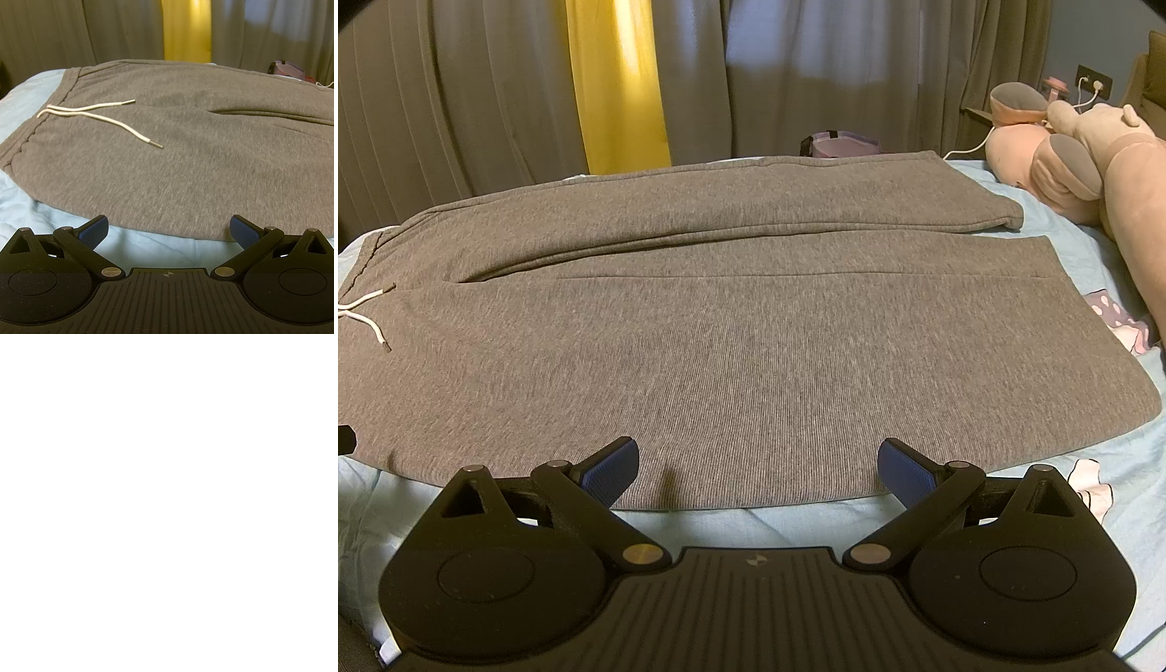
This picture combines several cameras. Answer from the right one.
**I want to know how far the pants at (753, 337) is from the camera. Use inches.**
10.6 inches or so.

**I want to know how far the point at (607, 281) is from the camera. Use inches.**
11.9 inches or so.

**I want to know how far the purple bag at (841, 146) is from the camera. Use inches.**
43.5 inches or so.

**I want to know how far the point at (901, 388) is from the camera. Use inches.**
9.3 inches or so.

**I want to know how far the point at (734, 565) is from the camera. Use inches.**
2.1 inches or so.

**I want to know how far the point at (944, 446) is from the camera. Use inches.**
8.1 inches or so.

